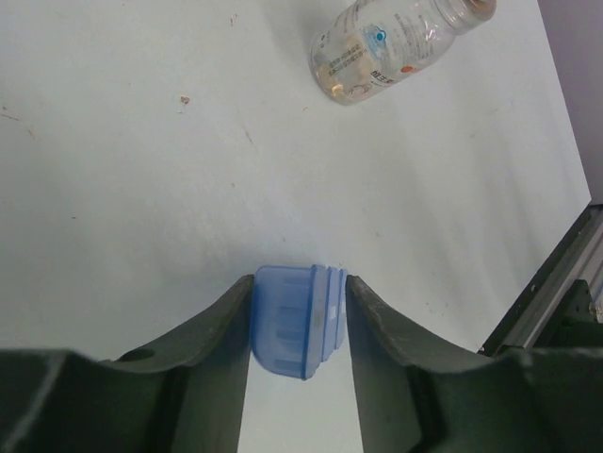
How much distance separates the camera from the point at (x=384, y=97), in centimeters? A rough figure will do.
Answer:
About 27 cm from the camera.
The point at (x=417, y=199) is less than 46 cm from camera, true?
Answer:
Yes.
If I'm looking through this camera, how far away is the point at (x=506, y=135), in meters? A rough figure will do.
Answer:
Looks like 0.38 m.
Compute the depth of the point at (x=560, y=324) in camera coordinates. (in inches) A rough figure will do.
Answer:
I'd say 15 in.
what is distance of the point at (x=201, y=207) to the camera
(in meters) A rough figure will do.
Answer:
Roughly 0.18 m.
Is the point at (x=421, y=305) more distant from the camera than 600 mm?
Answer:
No.
